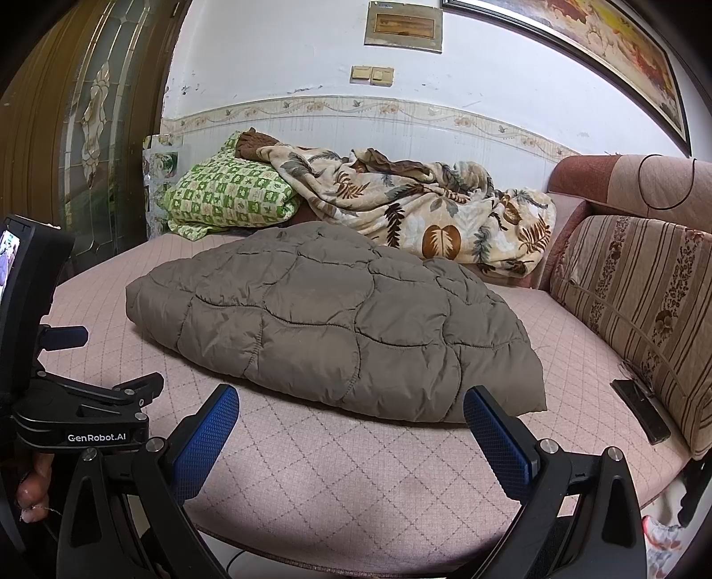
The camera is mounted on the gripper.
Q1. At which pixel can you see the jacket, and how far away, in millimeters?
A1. <329, 312>, 272mm

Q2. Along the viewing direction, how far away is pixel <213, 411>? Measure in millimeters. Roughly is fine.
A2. 84mm

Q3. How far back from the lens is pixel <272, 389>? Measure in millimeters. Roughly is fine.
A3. 255mm

